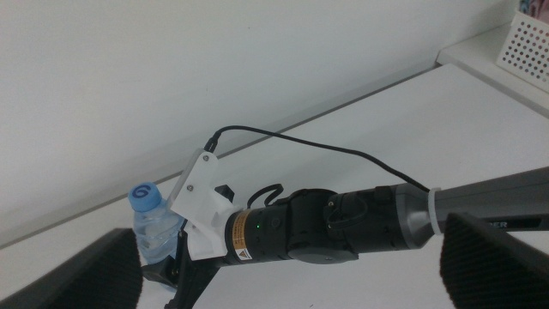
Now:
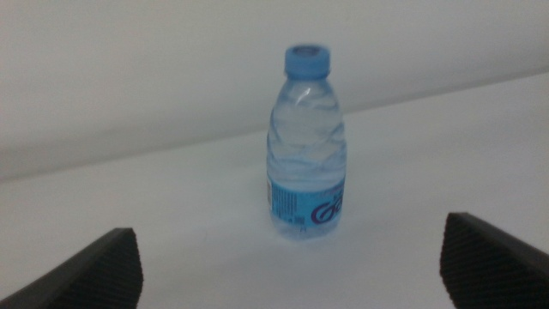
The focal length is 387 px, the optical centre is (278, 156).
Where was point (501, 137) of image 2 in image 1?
[319, 173]
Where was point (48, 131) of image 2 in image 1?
out of view
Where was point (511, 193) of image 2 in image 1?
hidden
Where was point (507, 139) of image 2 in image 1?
[323, 174]
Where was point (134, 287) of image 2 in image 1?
on the gripper
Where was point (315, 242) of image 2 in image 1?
hidden
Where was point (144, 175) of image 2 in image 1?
[55, 247]
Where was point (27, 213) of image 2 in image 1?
out of view
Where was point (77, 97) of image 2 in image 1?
out of view
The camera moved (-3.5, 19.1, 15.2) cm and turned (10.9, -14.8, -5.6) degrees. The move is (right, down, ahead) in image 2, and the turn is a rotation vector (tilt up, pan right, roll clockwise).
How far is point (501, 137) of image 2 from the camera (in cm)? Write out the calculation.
Match in image 1: (319, 173)
Lens distortion: small
Corrected for the turn = (319, 173) rotated by (-10.9, 14.8, 5.6) degrees = (422, 262)
Disparity in y = 262 - 137 = 125 px
Pixels from centre = 262 - 156 = 106 px
Depth = (focal length * move down - pixels from centre * move ahead) / disparity = (387 * 19.1 - 106 * 15.2) / 125 = (7391.7 - 1611.2) / 125 = 5780.5 / 125 = 46.2 cm
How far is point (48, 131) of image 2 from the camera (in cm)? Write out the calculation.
Match in image 1: out of view, so can't triangulate
Depth by eye ~ 45.2 cm
